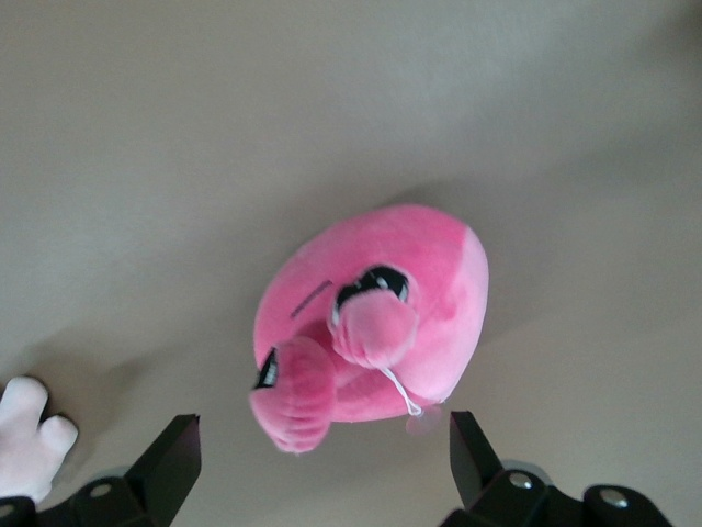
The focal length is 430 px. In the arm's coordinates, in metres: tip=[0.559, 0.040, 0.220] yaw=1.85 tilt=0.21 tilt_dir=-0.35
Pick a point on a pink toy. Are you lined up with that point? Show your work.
Pink toy: at (369, 318)
Where the gripper would land: (342, 361)
Error right in the image ~ 0.013 m
Error up in the image ~ 0.025 m
Image right, in the arm's axes = (cos(yaw), sin(yaw)) = (cos(1.85), sin(1.85)) = (-0.276, 0.961)
Image up, in the arm's axes = (-sin(yaw), cos(yaw)) = (-0.961, -0.276)
Move = error right * image right + error up * image up = 0.013 * (-0.276, 0.961) + 0.025 * (-0.961, -0.276) = (-0.028, 0.006) m
Goal = tip + move = (0.559, 0.040) + (-0.028, 0.006) = (0.531, 0.046) m
Length of the move = sqrt((-0.028)**2 + 0.006**2) = 0.029 m
Lined up (within 0.02 m)? 0.029 >= 0.02, so no
